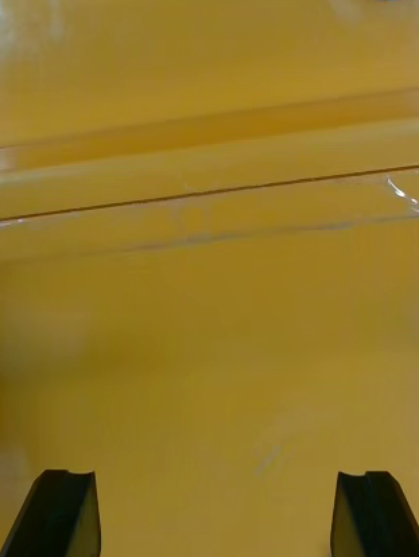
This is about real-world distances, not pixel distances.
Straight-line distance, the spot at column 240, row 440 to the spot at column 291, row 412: 1.2 inches.
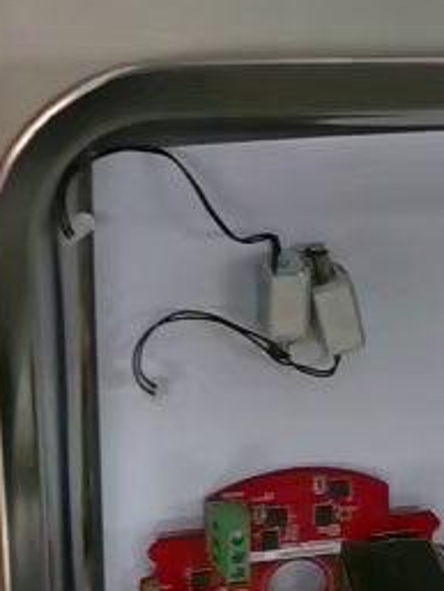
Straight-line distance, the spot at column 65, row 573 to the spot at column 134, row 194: 4.3 inches.
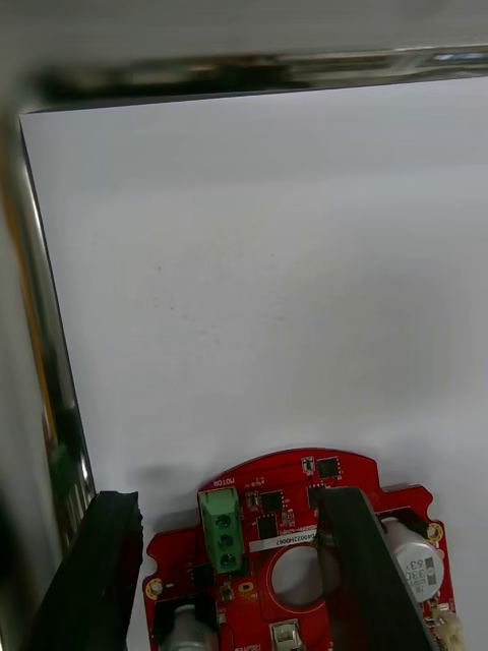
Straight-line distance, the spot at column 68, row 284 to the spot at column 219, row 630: 4.1 inches.
